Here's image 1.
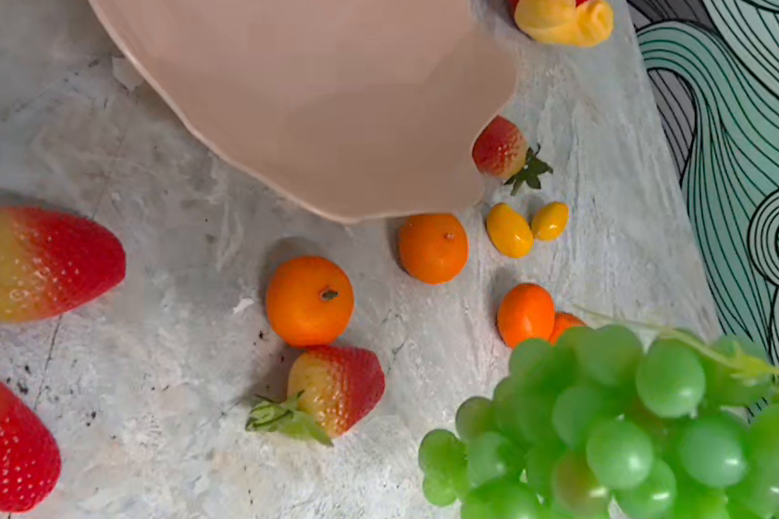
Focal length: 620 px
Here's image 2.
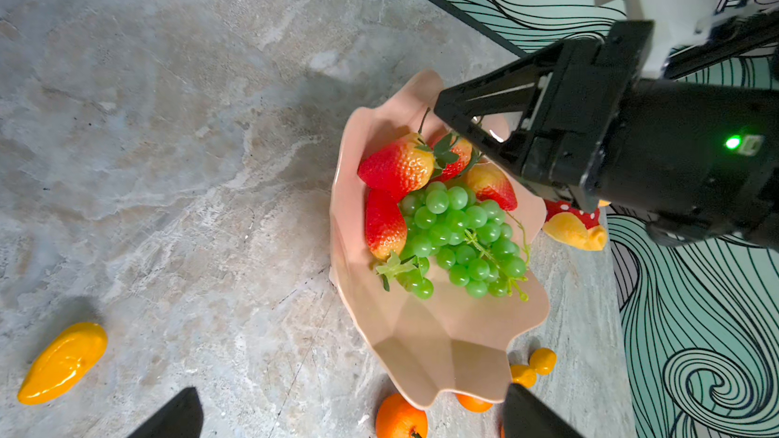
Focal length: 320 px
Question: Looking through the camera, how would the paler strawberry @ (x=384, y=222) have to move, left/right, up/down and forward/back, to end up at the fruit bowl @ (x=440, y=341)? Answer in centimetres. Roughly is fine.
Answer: Right: 5 cm, down: 10 cm and forward: 2 cm.

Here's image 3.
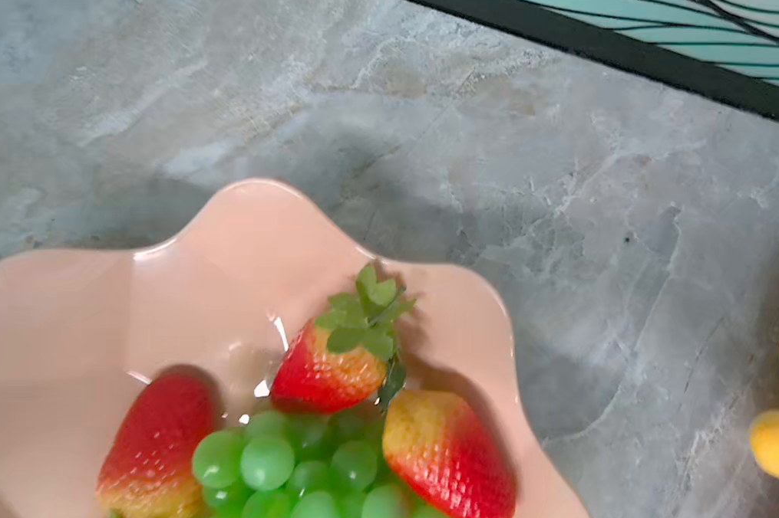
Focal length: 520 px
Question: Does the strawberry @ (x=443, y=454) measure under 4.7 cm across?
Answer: Yes.

